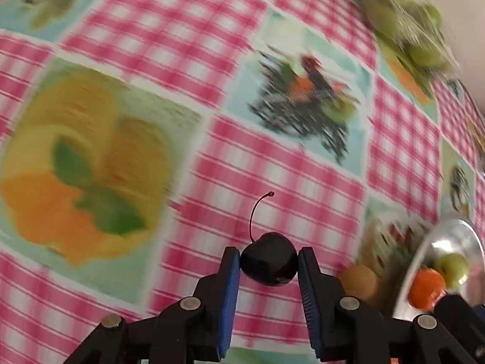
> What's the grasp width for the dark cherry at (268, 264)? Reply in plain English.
The width of the dark cherry at (268, 264) is 2.6 cm.
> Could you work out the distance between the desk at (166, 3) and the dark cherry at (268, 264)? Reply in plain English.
Between the desk at (166, 3) and the dark cherry at (268, 264), the distance is 19.5 cm.
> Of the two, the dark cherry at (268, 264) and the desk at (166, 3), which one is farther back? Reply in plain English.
Checking the dark cherry at (268, 264) against the desk at (166, 3), the farther from the camera turns out to be the desk.
